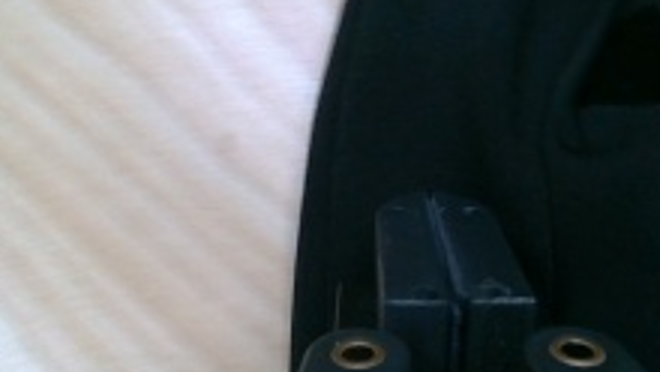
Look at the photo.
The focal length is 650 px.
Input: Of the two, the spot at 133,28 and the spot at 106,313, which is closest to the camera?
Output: The spot at 106,313
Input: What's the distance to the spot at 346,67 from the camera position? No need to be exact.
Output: Approx. 12 cm
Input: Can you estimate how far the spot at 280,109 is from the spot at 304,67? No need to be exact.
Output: Approx. 1 cm
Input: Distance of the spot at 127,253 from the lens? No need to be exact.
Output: Approx. 12 cm
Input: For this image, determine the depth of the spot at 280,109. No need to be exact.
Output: Approx. 13 cm
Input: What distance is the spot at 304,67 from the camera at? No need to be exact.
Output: Approx. 13 cm
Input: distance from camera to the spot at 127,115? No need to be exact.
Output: Approx. 13 cm
